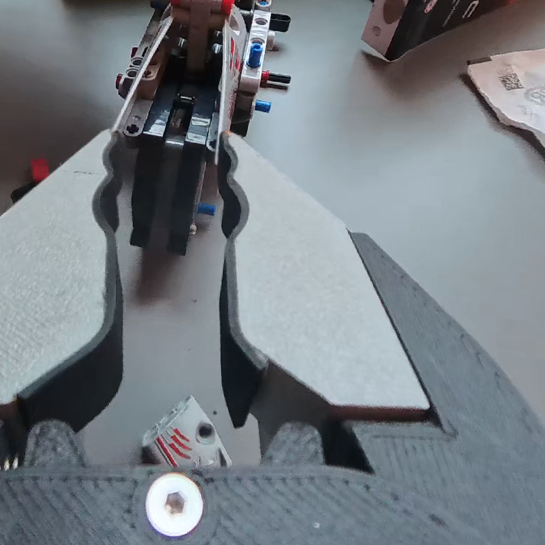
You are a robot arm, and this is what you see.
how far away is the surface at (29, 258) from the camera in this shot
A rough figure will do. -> I'd say 8 cm.
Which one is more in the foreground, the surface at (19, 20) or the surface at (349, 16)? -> The surface at (19, 20), I think.
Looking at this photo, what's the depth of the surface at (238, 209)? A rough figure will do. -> Maybe 10 cm.
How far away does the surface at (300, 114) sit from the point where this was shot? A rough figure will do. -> 27 cm.
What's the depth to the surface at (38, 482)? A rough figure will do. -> Maybe 5 cm.
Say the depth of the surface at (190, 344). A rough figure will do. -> The surface at (190, 344) sits about 20 cm away.
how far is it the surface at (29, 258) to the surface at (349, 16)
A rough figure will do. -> I get 31 cm.
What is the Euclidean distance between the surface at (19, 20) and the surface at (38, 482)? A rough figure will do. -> It's about 31 cm.
